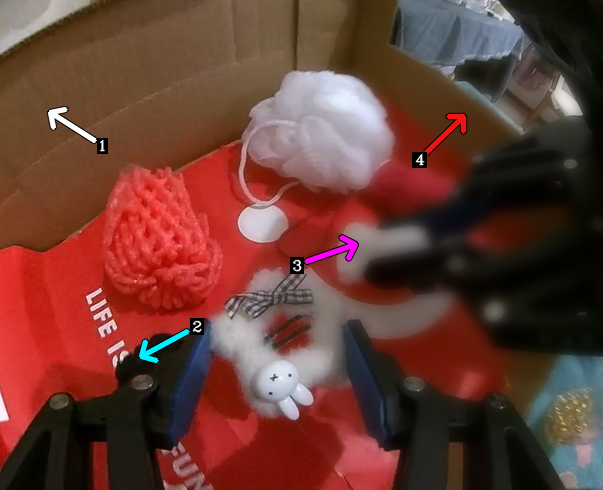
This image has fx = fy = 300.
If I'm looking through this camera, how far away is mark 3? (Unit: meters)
0.144 m
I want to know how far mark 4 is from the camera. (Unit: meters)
0.182 m
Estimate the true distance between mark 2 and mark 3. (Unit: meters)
0.112 m
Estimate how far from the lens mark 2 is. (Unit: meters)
0.109 m
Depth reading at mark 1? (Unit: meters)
0.104 m
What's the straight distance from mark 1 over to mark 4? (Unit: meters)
0.264 m
